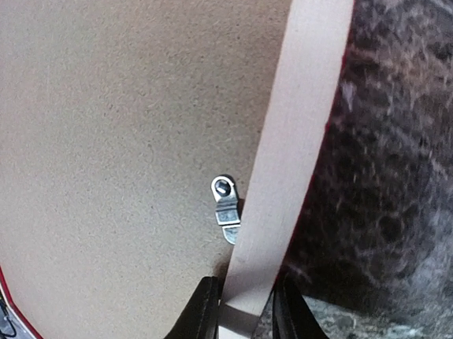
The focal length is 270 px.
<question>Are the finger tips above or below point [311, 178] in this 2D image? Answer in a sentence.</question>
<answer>The finger tips appear below point [311, 178] in the 2D image.</answer>
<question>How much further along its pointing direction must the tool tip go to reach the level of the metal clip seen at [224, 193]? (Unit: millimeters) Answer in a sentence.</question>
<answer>The along-axis distance from the fingertips to the metal clip seen at [224, 193] works out to 16 mm.</answer>
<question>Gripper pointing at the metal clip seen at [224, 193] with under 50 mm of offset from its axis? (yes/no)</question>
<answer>yes</answer>
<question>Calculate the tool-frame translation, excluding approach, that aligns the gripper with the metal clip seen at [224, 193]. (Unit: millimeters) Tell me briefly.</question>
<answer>Go 7 mm to the left and 34 mm up.</answer>
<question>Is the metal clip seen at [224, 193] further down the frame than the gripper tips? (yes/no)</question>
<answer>No.</answer>
